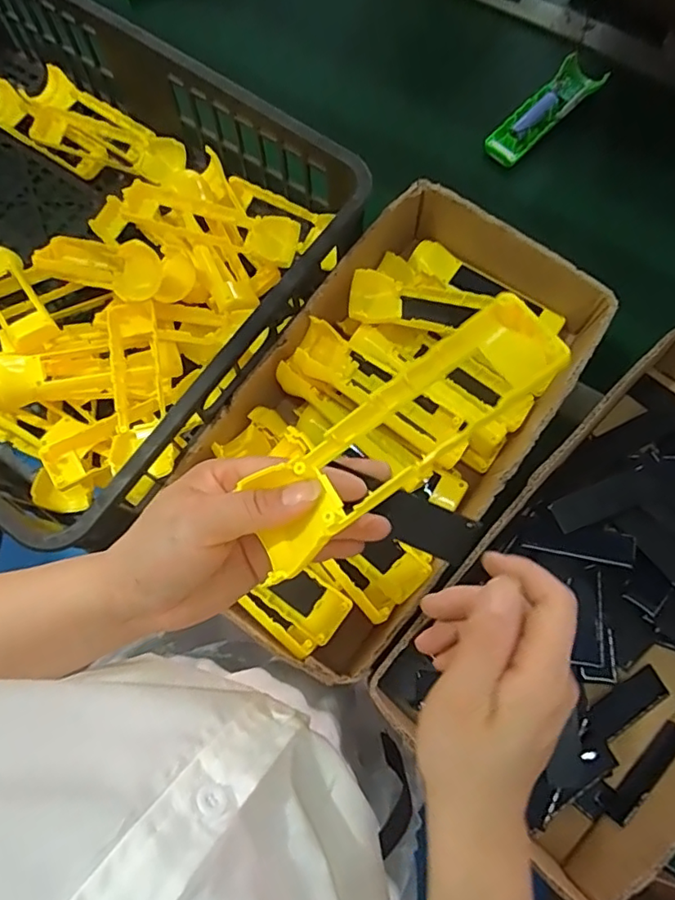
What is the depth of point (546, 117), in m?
0.654
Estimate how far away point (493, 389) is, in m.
0.243
